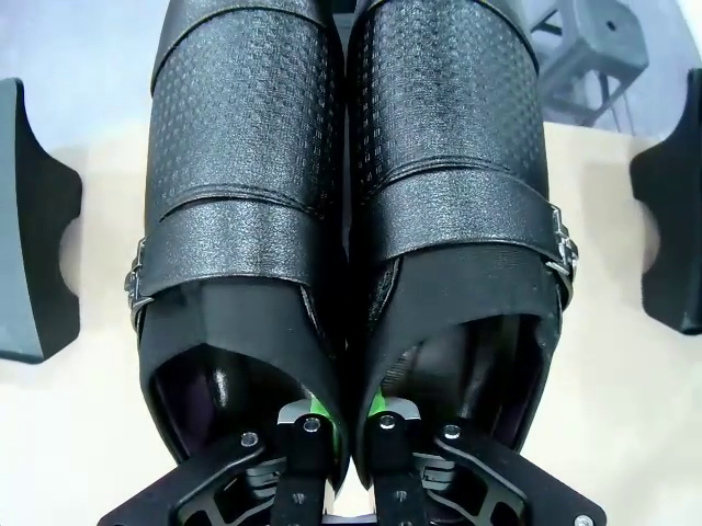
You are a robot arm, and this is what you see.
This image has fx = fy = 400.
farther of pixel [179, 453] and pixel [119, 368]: Pixel [119, 368].
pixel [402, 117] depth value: 11 cm.
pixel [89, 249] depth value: 33 cm.
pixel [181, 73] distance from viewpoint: 11 cm.
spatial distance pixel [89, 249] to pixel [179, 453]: 30 cm.
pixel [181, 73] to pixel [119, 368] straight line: 32 cm.
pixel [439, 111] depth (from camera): 11 cm.
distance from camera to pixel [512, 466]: 8 cm.
